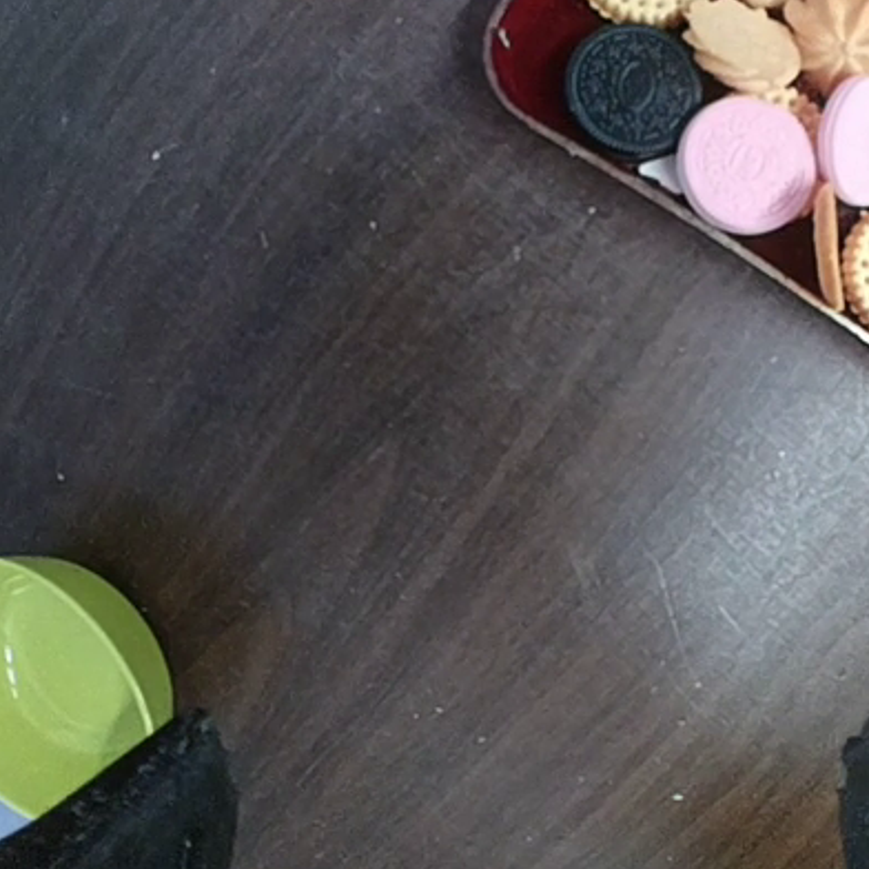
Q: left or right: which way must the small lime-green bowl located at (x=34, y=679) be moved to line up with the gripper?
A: right
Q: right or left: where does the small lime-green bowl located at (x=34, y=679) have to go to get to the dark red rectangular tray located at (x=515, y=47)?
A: right
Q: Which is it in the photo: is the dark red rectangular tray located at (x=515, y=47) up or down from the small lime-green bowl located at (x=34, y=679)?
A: up
